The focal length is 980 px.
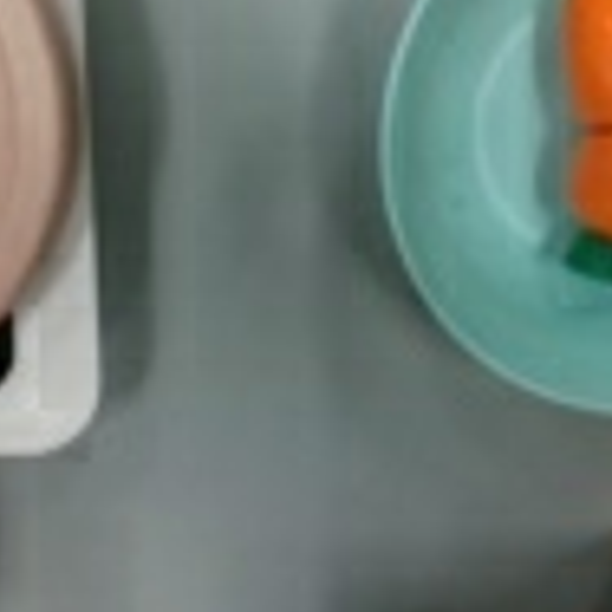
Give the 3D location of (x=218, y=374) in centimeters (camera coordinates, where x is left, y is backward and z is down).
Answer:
(2.5, -27.9, 1.9)

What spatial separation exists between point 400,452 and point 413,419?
0.011 metres

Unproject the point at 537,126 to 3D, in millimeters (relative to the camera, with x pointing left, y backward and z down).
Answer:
(-62, -260, -48)

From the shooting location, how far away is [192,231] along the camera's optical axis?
0.886 feet

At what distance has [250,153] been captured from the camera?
0.870ft

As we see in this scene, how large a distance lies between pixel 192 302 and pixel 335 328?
4.0cm

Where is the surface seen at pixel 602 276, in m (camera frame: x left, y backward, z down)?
(-0.075, -0.245, -0.007)

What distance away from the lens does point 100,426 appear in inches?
11.11

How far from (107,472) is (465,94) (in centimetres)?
14.5

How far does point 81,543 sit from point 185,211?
0.335 feet

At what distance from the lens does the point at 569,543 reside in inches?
11.40

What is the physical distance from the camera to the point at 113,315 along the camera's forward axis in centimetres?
27.5

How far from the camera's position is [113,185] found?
0.268 metres

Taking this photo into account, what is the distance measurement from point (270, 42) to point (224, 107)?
2.1 centimetres

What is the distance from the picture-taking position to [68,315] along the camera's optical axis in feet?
0.786

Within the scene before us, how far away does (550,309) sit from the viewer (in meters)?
0.263

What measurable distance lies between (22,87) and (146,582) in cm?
14.9

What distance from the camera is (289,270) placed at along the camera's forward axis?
0.272 m
